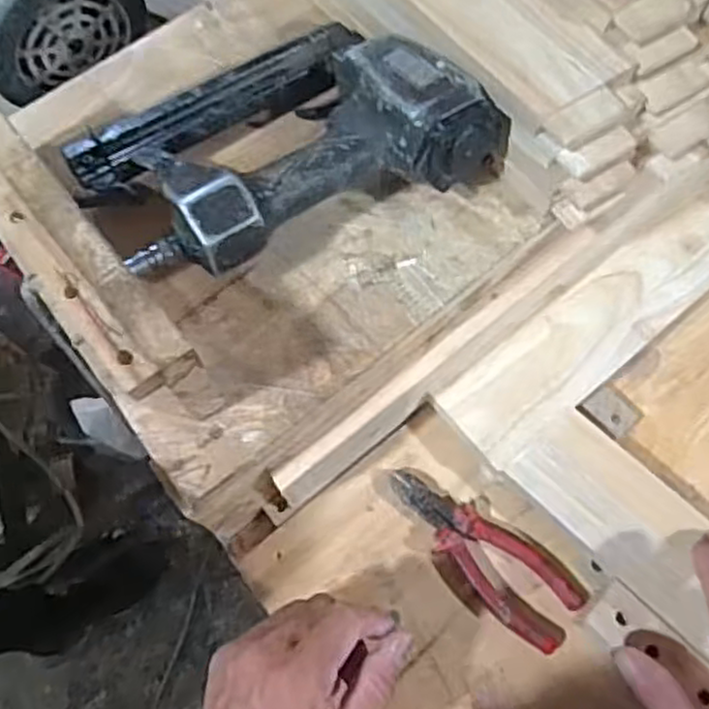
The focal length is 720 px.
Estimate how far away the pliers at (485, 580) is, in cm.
52.2
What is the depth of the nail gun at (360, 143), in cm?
44.9
